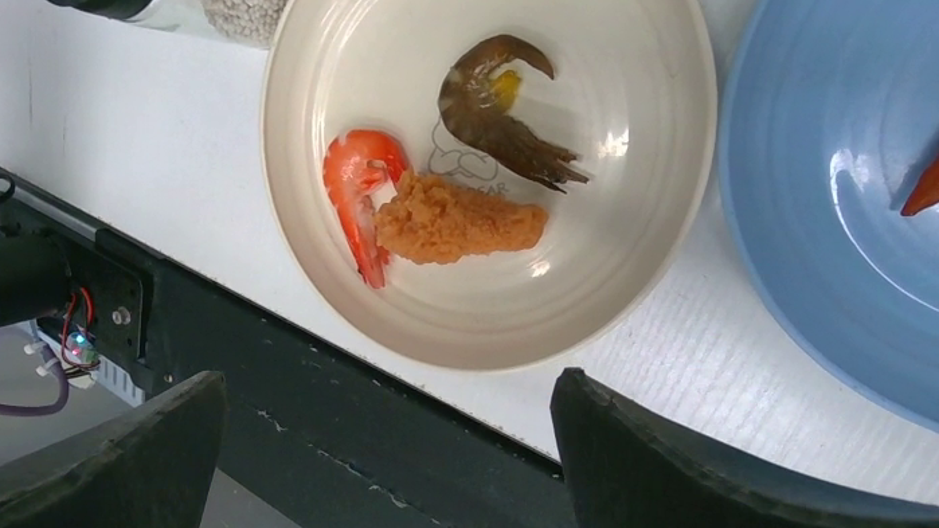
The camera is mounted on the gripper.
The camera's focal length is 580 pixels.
**Question:** Keeping the camera still, which direction would the blue plate located at (842,112) have to move to be centred left-to-right in the image? Choose left or right.
a. right
b. left
**Answer:** b. left

**Question:** Which horizontal direction does the blue plate located at (842,112) take toward the dark brown shrimp located at (478,94) in this image, right or left?
a. right
b. left
**Answer:** b. left

**Question:** In the camera's frame, what displacement brings the dark brown shrimp located at (478,94) to where the red shrimp located at (363,161) is? Give left/right, up/down and forward/back.
a. left by 2.0 inches; down by 0.8 inches; forward by 1.4 inches
b. right by 2.0 inches; down by 0.8 inches; forward by 1.4 inches
**Answer:** a. left by 2.0 inches; down by 0.8 inches; forward by 1.4 inches

**Question:** quick depth q: does the blue plate located at (842,112) need to go farther from the cam or closer to the cam to get to the red shrimp located at (363,161)?
a. closer
b. farther
**Answer:** b. farther

